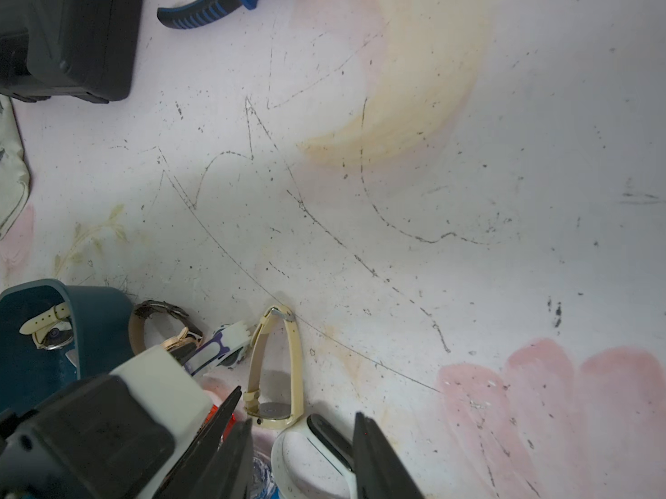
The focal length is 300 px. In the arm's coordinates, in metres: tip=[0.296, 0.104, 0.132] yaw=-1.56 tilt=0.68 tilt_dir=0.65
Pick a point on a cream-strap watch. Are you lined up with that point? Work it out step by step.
Cream-strap watch: at (48, 327)
Going straight down, the gripper lands at: (378, 357)
Offset right in the picture ≈ -0.330 m
Offset up in the picture ≈ 0.002 m
Picture right, in the arm's axes = (cos(yaw), sin(yaw)) = (cos(-1.56), sin(-1.56)) = (0.011, -1.000)
Picture up, in the arm's axes = (-sin(yaw), cos(yaw)) = (1.000, 0.011)
Move = offset right * picture right + offset up * picture up = -0.330 * (0.011, -1.000) + 0.002 * (1.000, 0.011) = (-0.002, 0.330) m
Target = tip + move = (0.296, 0.104) + (-0.002, 0.330) = (0.294, 0.434) m
Distance to move = sqrt((-0.002)^2 + 0.330^2) = 0.330 m
Lined up (within 0.02 m)? 0.330 >= 0.02, so no
